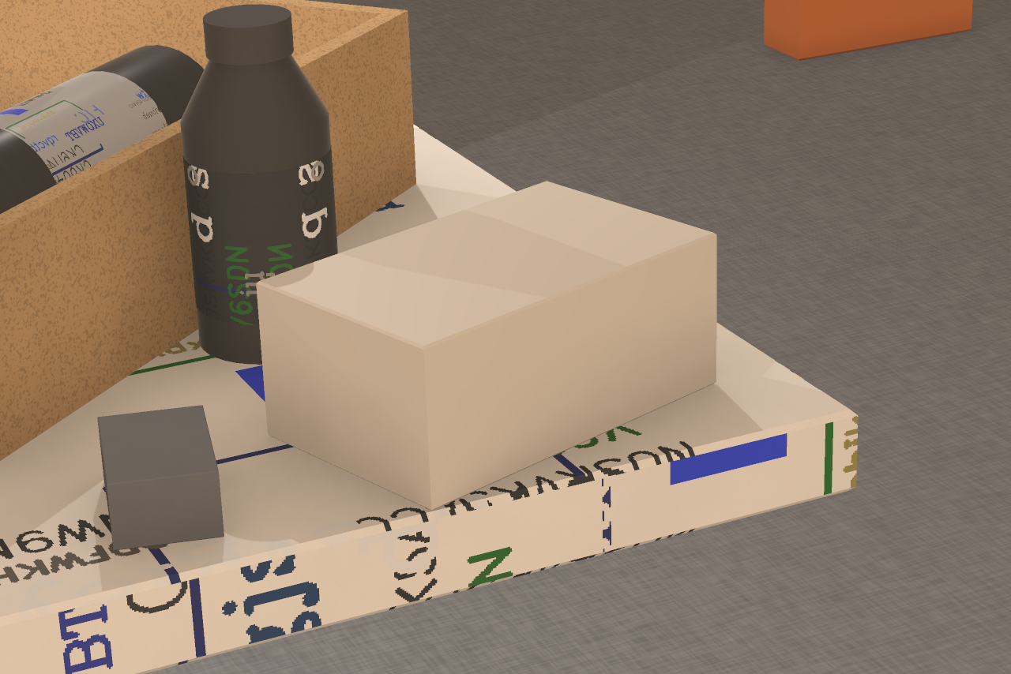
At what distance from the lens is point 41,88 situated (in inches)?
42.16

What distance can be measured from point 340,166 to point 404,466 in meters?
0.243

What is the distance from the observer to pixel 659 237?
788 mm

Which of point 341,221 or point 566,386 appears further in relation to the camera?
point 341,221

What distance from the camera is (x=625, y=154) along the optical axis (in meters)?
3.078

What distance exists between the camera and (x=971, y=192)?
2.902 metres

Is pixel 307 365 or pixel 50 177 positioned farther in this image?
pixel 50 177

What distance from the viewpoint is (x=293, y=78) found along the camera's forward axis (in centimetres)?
81.8

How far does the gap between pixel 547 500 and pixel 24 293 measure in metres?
0.182

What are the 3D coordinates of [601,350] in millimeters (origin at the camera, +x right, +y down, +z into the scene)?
(31, 4, 766)

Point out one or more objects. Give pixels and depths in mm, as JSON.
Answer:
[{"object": "box", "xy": [487, 339], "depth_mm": 728}, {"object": "bottle", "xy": [253, 174], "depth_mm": 813}]

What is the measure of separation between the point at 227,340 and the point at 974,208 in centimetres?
212.0

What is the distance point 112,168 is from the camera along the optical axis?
80.8cm

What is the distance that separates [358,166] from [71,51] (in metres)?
0.171

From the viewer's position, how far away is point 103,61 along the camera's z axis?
1.050m

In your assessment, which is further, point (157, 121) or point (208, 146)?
point (157, 121)

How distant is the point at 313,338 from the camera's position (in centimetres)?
75.0

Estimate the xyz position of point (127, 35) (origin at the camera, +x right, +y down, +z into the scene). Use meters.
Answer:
(-0.163, -0.130, 1.040)
